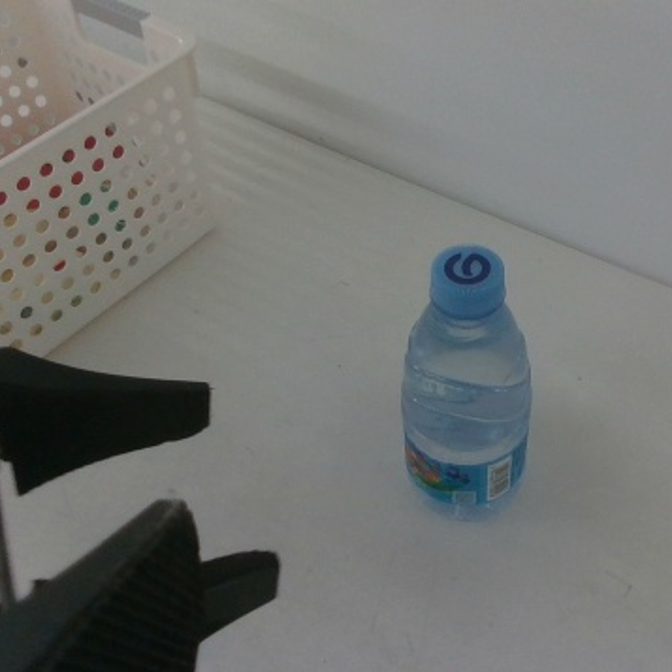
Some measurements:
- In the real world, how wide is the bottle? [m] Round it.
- approx. 0.06 meters
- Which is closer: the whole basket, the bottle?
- the bottle
